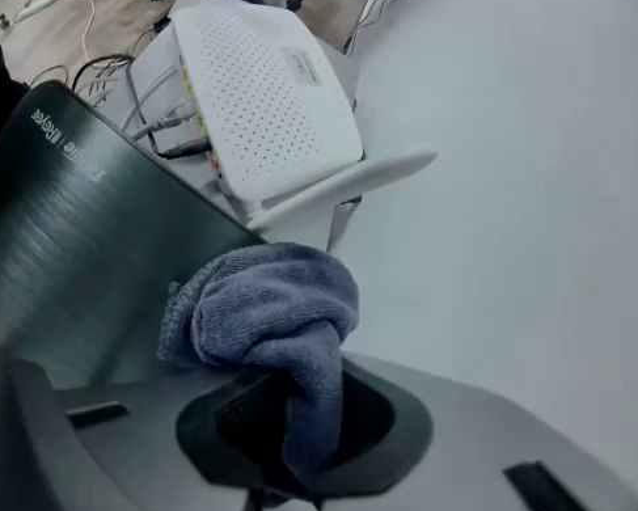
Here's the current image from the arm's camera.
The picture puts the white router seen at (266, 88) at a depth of 4.2 inches.
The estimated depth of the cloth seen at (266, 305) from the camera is 3.5 inches.
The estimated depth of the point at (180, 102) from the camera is 4.0 inches.
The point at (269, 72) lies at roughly 4.1 inches from the camera.
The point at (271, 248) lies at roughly 4.1 inches from the camera.
